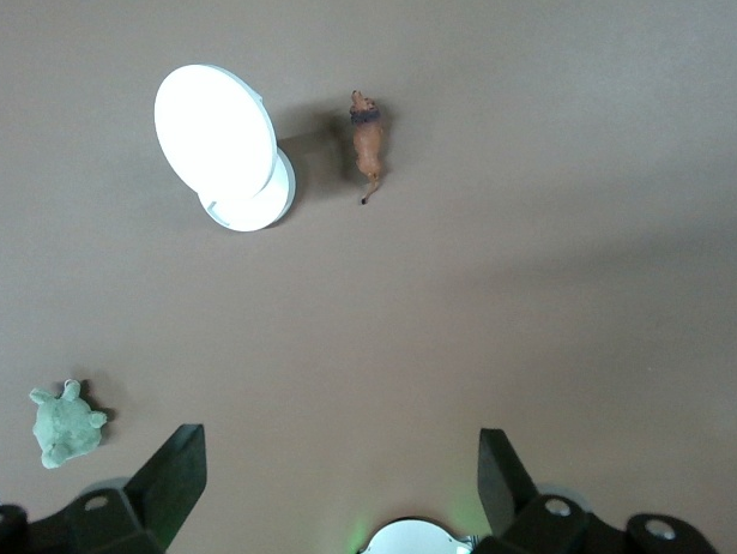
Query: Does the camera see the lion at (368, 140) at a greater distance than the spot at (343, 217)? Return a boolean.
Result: False
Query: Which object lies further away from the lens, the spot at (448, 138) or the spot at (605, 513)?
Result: The spot at (605, 513)
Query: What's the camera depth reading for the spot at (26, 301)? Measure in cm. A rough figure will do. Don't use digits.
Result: Sixty-six centimetres
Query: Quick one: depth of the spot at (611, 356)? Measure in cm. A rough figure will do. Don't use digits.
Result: Sixty-three centimetres
